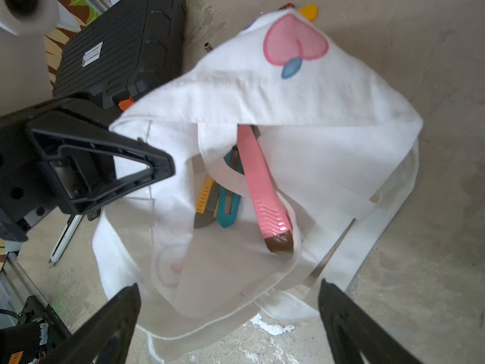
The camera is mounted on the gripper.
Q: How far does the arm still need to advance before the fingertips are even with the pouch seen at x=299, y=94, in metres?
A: 0.053
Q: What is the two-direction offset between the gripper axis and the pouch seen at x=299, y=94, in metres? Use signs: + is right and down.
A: (0.037, -0.078)
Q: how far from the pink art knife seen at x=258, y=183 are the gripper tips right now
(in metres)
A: 0.160
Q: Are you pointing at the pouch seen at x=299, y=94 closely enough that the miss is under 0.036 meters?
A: no
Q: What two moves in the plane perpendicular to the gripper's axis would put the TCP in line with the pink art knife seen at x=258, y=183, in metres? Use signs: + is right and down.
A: (0.035, 0.022)
